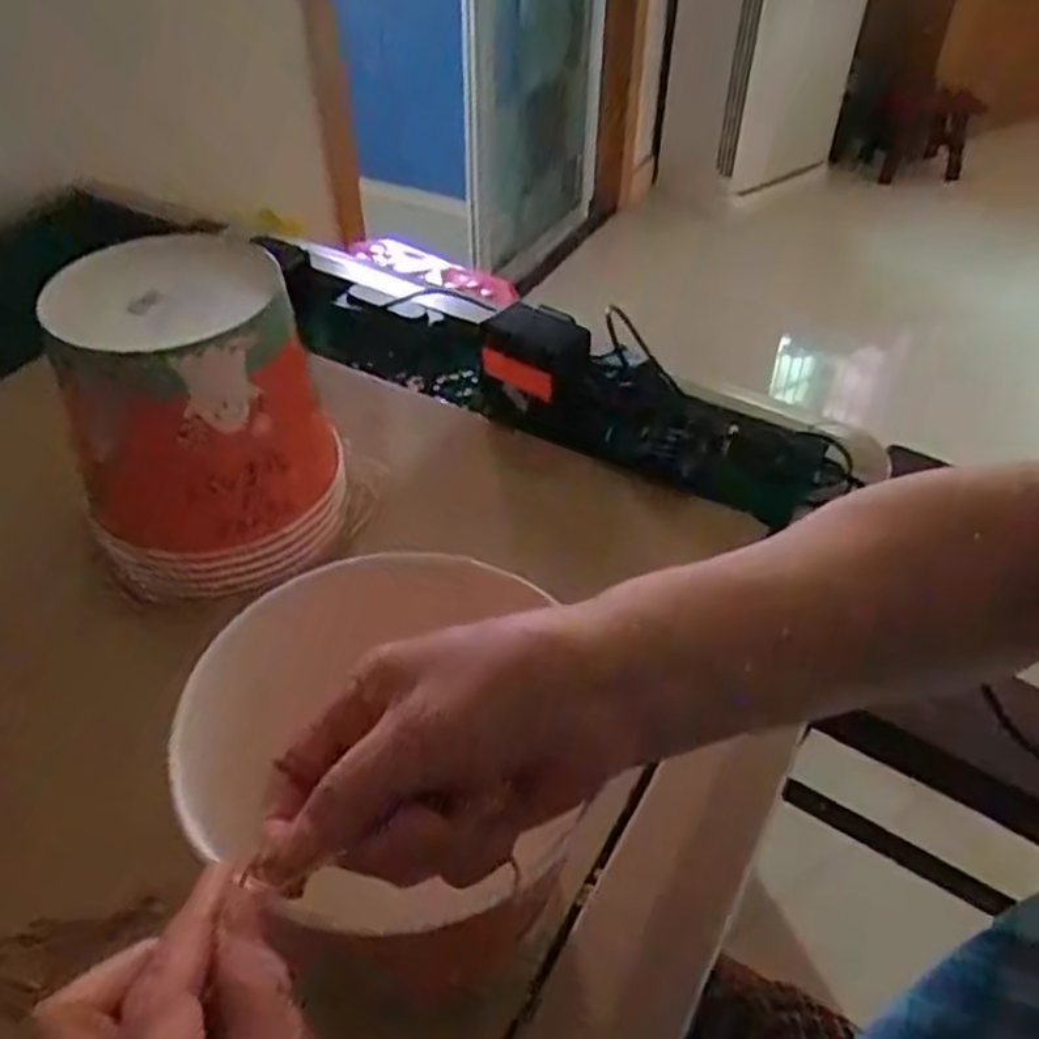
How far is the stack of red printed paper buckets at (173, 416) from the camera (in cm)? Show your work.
Edge pixels: (151, 236), (243, 589)
True span ≈ 22.3 cm
Span in pixels = √((243 − 151)² + (589 − 236)²) = 365 px
Focal length ≈ 870 px
Depth = focal length × true span ÷ span in pixels = 870 × 22.3 ÷ 365 = 53.2 cm
